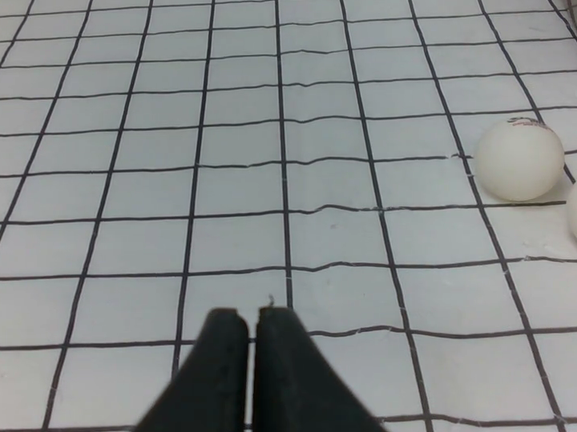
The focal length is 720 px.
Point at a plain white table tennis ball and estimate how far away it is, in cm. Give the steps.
Position in the image: (518, 153)
Endpoints: (518, 118), (518, 201)
Size in pixels = 201 - 118 = 83 px
True size ≈ 3.9 cm
Distance = focal length × true size / size in pixels = 720 × 3.9 / 83 = 33.8 cm
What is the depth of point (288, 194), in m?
0.37
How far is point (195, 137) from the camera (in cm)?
41.2
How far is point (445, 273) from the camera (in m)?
0.32
